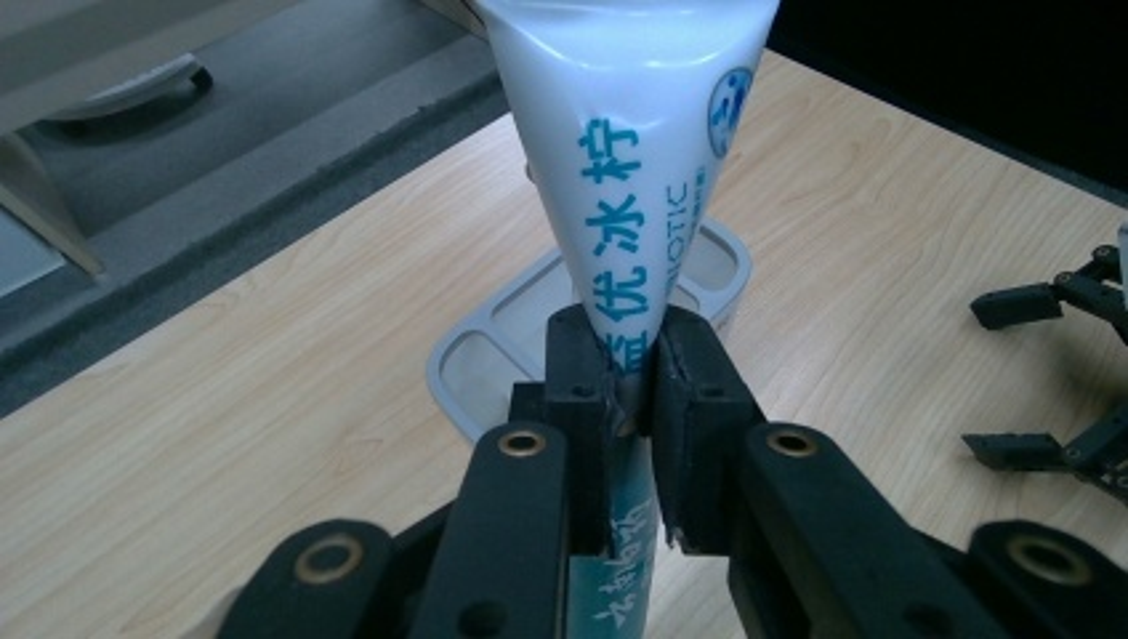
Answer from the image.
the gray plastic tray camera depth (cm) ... 24.8
